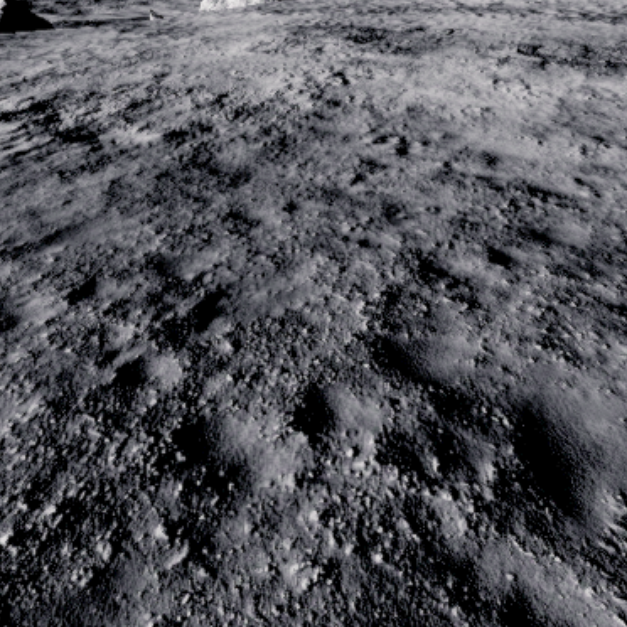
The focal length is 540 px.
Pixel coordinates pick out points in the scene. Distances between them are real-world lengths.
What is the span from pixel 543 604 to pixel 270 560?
1.68 metres

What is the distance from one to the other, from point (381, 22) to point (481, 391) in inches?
1810

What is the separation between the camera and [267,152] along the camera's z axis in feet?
45.2

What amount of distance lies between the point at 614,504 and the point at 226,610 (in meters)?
2.71

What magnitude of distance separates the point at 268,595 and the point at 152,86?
25397 millimetres

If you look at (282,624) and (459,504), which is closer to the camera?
(282,624)

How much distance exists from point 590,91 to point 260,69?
53.0ft

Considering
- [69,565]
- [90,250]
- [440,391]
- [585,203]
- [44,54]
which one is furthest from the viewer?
[44,54]

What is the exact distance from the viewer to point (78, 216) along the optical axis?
33.4 feet

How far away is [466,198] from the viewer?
393 inches

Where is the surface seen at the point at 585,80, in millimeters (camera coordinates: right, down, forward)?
(9843, -8442, 18062)

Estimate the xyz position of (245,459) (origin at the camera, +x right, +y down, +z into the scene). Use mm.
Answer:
(-540, 1134, 4591)

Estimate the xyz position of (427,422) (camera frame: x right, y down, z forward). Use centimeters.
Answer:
(99, 91, 482)

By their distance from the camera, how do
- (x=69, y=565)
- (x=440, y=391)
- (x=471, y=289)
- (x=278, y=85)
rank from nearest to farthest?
1. (x=69, y=565)
2. (x=440, y=391)
3. (x=471, y=289)
4. (x=278, y=85)

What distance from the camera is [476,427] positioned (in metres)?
4.73

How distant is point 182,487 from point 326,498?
109 centimetres

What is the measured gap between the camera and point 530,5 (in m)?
45.2

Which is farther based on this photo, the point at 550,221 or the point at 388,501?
the point at 550,221

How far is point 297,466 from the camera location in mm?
4493

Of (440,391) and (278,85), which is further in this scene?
(278,85)

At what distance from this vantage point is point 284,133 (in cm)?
1533

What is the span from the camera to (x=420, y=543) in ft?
12.6

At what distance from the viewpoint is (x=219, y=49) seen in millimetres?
35290
